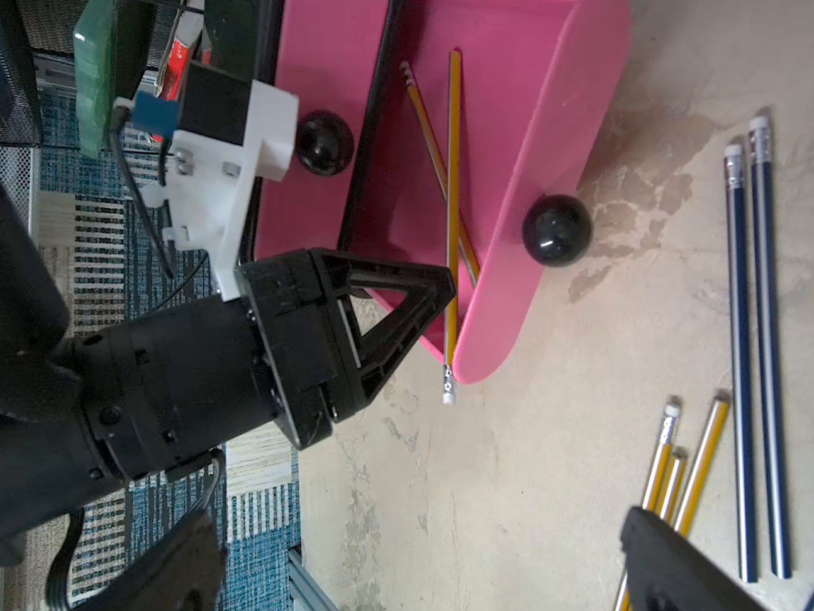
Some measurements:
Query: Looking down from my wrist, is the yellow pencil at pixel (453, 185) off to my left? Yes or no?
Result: no
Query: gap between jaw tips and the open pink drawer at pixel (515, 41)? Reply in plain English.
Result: Looks like 0.226 m.
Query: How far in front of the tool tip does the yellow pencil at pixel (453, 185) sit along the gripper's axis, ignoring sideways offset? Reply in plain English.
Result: Around 0.196 m forward.
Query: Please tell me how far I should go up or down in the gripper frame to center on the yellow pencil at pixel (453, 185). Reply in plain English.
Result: You need 0.029 m up.
